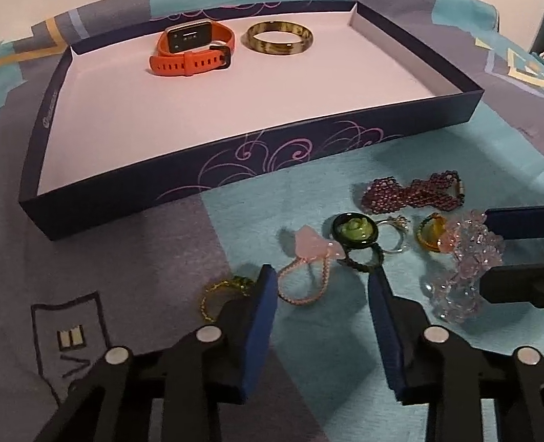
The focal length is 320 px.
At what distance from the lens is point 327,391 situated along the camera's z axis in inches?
4.16

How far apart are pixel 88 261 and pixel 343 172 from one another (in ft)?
0.461

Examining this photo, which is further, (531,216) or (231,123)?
(231,123)

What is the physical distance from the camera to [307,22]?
0.274 metres

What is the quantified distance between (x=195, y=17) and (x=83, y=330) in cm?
25.9

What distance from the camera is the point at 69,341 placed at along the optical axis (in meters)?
0.110

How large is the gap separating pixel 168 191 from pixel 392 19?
42.2 cm

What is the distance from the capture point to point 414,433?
3.66 inches

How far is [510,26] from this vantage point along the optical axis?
1.556 feet

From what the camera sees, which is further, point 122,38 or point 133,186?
point 122,38

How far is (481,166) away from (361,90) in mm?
104

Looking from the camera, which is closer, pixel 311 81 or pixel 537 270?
pixel 537 270

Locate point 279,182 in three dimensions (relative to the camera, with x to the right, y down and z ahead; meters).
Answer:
(0.004, -0.020, 0.162)

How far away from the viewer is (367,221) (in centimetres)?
14.2

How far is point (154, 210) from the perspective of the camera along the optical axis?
0.150 m

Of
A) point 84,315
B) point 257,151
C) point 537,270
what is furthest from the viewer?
point 257,151

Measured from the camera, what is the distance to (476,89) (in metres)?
0.184

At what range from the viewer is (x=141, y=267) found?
0.133 metres

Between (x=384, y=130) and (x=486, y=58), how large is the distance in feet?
0.908

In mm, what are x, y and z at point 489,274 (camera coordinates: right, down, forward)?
(87, 24, 104)

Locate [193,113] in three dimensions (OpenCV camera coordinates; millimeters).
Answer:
(-52, -67, 190)

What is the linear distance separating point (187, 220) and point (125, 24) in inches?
10.55

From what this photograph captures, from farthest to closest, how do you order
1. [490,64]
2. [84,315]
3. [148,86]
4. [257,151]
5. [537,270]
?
[490,64], [148,86], [257,151], [84,315], [537,270]
